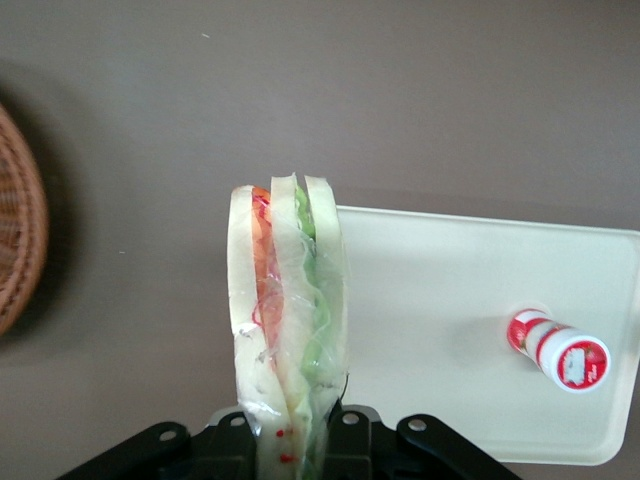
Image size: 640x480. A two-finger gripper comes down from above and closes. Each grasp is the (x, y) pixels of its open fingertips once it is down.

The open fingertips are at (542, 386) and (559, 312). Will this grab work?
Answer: Yes

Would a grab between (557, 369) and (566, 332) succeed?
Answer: No

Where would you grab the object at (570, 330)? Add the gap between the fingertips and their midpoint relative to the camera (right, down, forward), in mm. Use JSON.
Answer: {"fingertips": [[539, 384], [584, 319]], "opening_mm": 75, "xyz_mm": [227, 102, 367]}

